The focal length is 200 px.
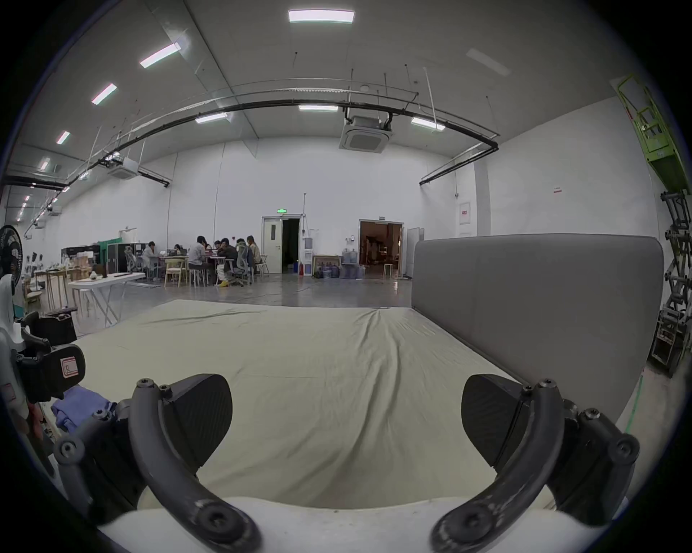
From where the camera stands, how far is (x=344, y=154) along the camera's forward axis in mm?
6559

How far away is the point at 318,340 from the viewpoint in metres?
0.910

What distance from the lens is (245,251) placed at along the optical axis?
461.4 centimetres

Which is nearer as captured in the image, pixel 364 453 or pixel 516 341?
pixel 364 453

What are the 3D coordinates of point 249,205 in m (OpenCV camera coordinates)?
(-3.427, -2.550, 6.464)

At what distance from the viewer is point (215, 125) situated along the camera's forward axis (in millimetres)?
4695

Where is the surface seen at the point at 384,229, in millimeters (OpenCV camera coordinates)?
(1460, -1836, 7642)

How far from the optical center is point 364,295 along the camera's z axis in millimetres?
4421

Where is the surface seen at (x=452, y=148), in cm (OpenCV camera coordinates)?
(400.0, -484.2, 603.3)

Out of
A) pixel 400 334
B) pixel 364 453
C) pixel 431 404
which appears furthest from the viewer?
pixel 400 334

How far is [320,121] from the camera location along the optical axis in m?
5.336

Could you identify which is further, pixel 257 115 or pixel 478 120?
pixel 257 115

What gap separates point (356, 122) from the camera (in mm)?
3161

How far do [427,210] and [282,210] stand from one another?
17.661 ft

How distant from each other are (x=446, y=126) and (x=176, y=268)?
706.3cm

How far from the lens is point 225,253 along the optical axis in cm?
437.9

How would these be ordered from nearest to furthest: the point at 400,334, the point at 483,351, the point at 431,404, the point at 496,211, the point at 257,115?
the point at 431,404 < the point at 483,351 < the point at 400,334 < the point at 257,115 < the point at 496,211

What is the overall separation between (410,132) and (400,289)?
5.329m

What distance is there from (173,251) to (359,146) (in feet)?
20.404

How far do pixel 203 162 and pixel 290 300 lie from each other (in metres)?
7.013

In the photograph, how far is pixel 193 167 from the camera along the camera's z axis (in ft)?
19.202

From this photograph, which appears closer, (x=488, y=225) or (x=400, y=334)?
(x=400, y=334)

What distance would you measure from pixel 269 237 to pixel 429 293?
21.796ft
